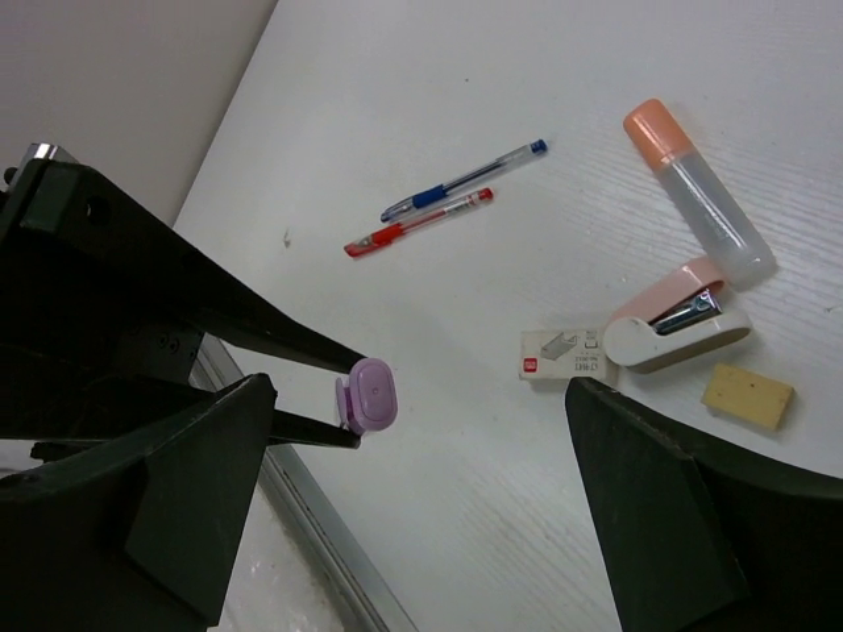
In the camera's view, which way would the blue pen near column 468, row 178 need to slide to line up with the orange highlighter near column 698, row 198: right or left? right
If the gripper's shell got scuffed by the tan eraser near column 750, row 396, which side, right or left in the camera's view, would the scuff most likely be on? right
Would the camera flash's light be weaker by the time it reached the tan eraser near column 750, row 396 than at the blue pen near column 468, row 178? no
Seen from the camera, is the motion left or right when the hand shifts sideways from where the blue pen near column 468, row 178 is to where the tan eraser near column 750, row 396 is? right
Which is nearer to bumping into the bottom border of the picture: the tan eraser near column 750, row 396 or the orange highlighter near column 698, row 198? the tan eraser
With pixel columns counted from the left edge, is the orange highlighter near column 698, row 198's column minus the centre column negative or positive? positive
